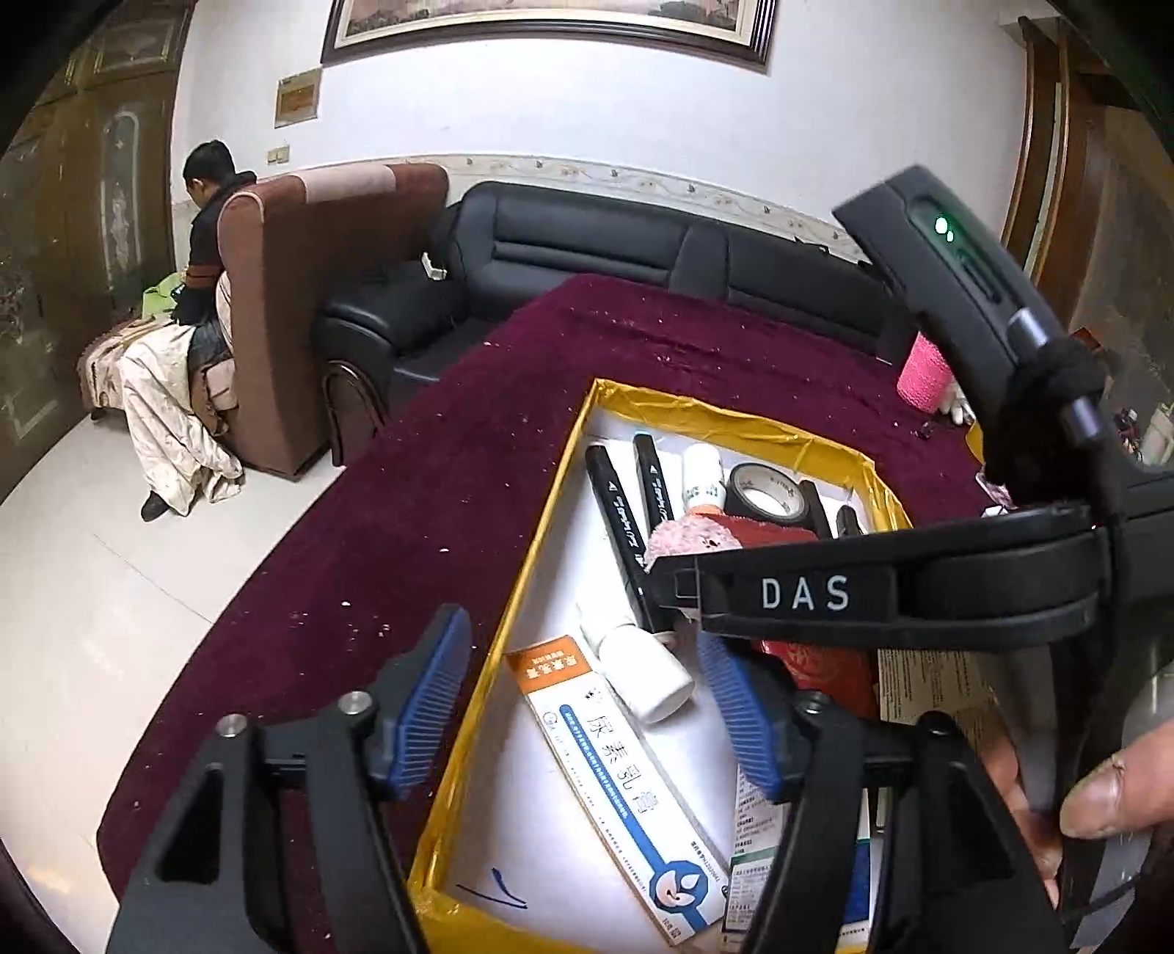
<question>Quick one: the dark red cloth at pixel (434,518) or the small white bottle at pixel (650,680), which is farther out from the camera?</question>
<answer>The dark red cloth.</answer>
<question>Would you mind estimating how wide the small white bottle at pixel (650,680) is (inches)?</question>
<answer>Roughly 1.0 in.</answer>
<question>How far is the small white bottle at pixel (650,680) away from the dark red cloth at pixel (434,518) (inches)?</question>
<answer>Roughly 5.6 in.</answer>
